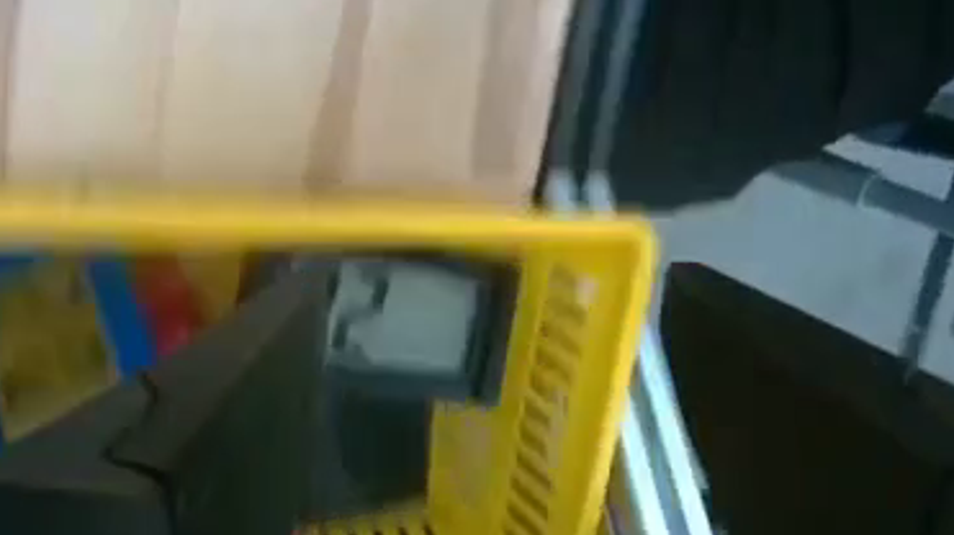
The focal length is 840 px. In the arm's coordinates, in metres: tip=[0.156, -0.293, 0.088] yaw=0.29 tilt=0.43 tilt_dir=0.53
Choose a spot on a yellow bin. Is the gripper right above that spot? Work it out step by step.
Yellow bin: at (219, 232)
Spot straight below the gripper: (292, 134)
Offset right in the image: about -0.027 m
Offset up in the image: about -0.006 m
Image right, in the arm's axes = (cos(yaw), sin(yaw)) = (cos(0.29), sin(0.29)) = (0.958, 0.286)
Image up, in the arm's axes = (-sin(yaw), cos(yaw)) = (-0.286, 0.958)
Move = offset right * image right + offset up * image up = -0.027 * (0.958, 0.286) + (-0.006) * (-0.286, 0.958) = (-0.024, -0.013) m
New position = tip + move = (0.156, -0.293) + (-0.024, -0.013) = (0.132, -0.306) m
Distance to move = sqrt((-0.024)^2 + (-0.013)^2) = 0.027 m
Lined up (within 0.02 m)? 0.027 >= 0.02, so no
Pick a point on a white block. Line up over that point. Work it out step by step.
White block: at (412, 317)
Spot straight below the gripper: (292, 134)
Offset right in the image: about 0.018 m
Offset up in the image: about -0.038 m
Image right, in the arm's axes = (cos(yaw), sin(yaw)) = (cos(0.29), sin(0.29)) = (0.958, 0.286)
Image up, in the arm's axes = (-sin(yaw), cos(yaw)) = (-0.286, 0.958)
Move = offset right * image right + offset up * image up = 0.018 * (0.958, 0.286) + (-0.038) * (-0.286, 0.958) = (0.028, -0.031) m
New position = tip + move = (0.156, -0.293) + (0.028, -0.031) = (0.184, -0.324) m
Distance to move = sqrt(0.028^2 + (-0.031)^2) = 0.042 m
Already lined up (within 0.02 m)? 0.042 >= 0.02, so no
